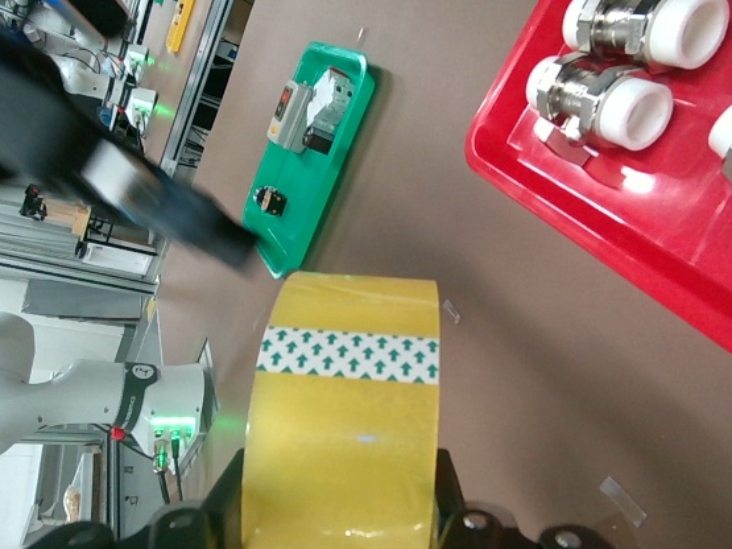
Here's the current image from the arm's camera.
Q1. Guess how far the spot at [595, 302] is from the lens. (Unit: centimetres)
A1. 34.8

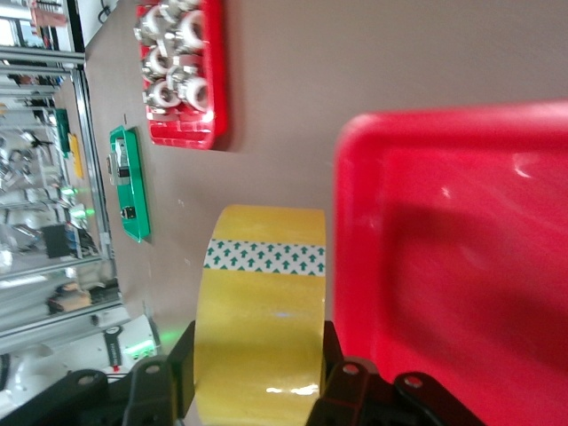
Q2. Guess how far the spot at [387, 83] is from the lens. (Unit: centimetres)
A2. 25.2

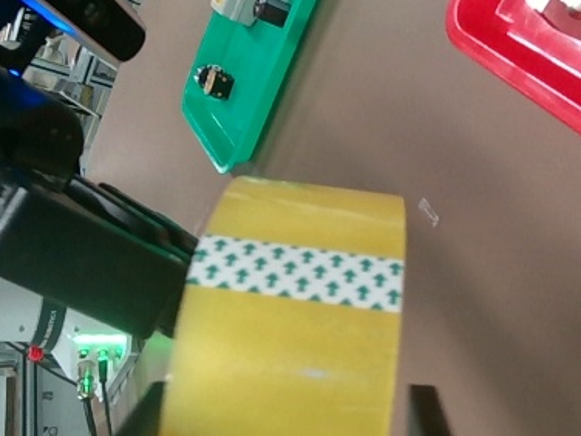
Q3. Guess how far the spot at [269, 56] is from the lens. (Unit: centimetres)
A3. 74.7

